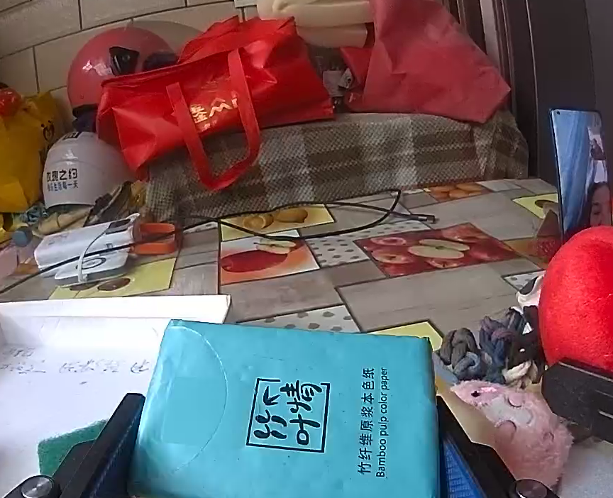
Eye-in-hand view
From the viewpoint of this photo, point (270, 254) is 497 mm away.
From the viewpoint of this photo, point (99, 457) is 76 mm away.
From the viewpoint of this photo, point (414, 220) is 567 mm away.
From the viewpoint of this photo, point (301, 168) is 761 mm away.
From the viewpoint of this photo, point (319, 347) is 103 mm away.
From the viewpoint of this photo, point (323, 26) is 795 mm away.
